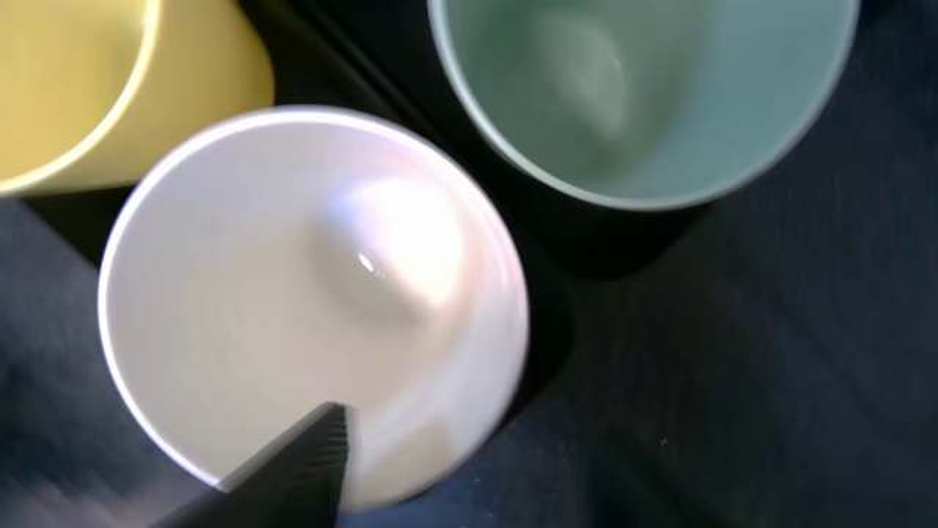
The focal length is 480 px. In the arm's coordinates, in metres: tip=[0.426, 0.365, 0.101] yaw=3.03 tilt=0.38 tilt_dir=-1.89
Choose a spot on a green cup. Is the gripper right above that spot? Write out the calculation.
Green cup: pixel (642, 100)
Going straight down, the gripper lands at: (453, 339)
Error right in the picture ≈ 0.058 m
Error up in the picture ≈ 0.081 m
Picture right, in the arm's axes = (cos(yaw), sin(yaw)) = (cos(3.03), sin(3.03)) = (-0.994, 0.111)
Picture up, in the arm's axes = (-sin(yaw), cos(yaw)) = (-0.111, -0.994)
Move = error right * picture right + error up * picture up = 0.058 * (-0.994, 0.111) + 0.081 * (-0.111, -0.994) = (-0.067, -0.074) m
Target = tip + move = (0.426, 0.365) + (-0.067, -0.074) = (0.359, 0.291) m
Distance to move = sqrt((-0.067)^2 + (-0.074)^2) = 0.100 m
Lined up (within 0.02 m)? 0.100 >= 0.02, so no
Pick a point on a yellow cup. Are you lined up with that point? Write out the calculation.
Yellow cup: pixel (119, 115)
Going straight down, the gripper lands at: (453, 339)
Error right in the picture ≈ -0.059 m
Error up in the picture ≈ 0.061 m
Picture right, in the arm's axes = (cos(yaw), sin(yaw)) = (cos(3.03), sin(3.03)) = (-0.994, 0.111)
Picture up, in the arm's axes = (-sin(yaw), cos(yaw)) = (-0.111, -0.994)
Move = error right * picture right + error up * picture up = -0.059 * (-0.994, 0.111) + 0.061 * (-0.111, -0.994) = (0.052, -0.067) m
Target = tip + move = (0.426, 0.365) + (0.052, -0.067) = (0.478, 0.298) m
Distance to move = sqrt(0.052^2 + (-0.067)^2) = 0.085 m
Lined up (within 0.02 m)? 0.085 >= 0.02, so no
